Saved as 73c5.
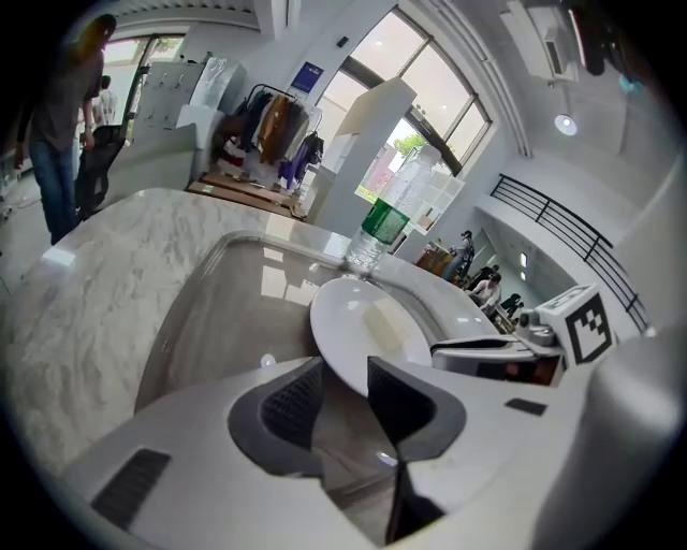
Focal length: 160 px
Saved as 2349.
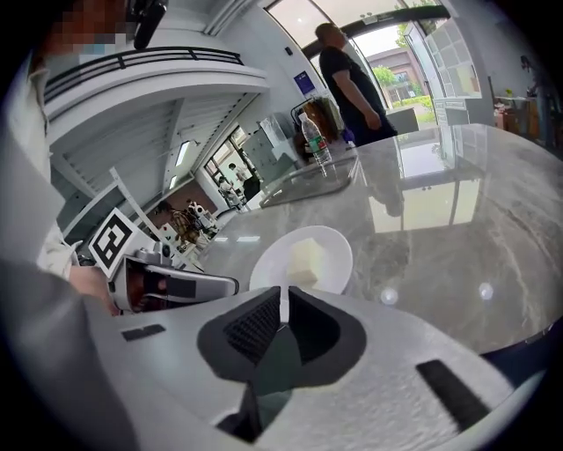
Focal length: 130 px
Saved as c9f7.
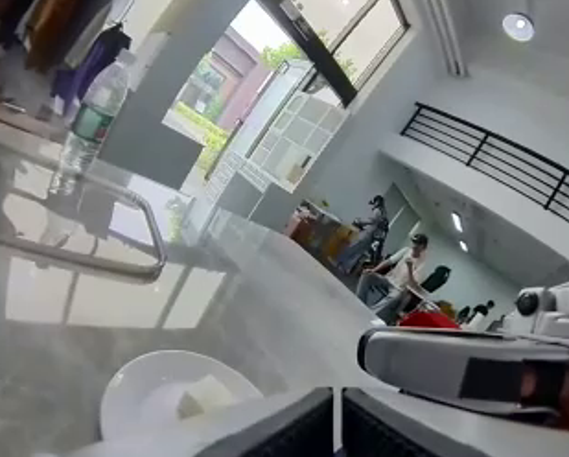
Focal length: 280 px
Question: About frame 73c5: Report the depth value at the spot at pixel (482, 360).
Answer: 0.117 meters.

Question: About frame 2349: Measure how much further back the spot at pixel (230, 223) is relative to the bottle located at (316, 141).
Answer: 0.120 meters.

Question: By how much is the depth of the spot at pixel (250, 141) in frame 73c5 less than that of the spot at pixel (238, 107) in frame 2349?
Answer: 1.386 meters.

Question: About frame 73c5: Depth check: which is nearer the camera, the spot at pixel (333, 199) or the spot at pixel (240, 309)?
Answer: The spot at pixel (240, 309).

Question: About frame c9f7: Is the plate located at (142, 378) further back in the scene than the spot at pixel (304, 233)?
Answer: No.

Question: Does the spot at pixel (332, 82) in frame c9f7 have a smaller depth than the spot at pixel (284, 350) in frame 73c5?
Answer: No.

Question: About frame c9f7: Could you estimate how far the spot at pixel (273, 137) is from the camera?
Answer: 3.599 meters.

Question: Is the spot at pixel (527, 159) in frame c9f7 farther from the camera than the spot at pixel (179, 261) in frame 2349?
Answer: Yes.

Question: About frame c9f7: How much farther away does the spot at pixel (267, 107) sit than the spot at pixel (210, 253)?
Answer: 3.413 meters.

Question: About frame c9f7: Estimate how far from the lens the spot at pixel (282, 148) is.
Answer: 3.456 meters.

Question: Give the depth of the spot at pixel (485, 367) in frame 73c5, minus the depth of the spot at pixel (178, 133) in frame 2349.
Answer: -2.128 meters.

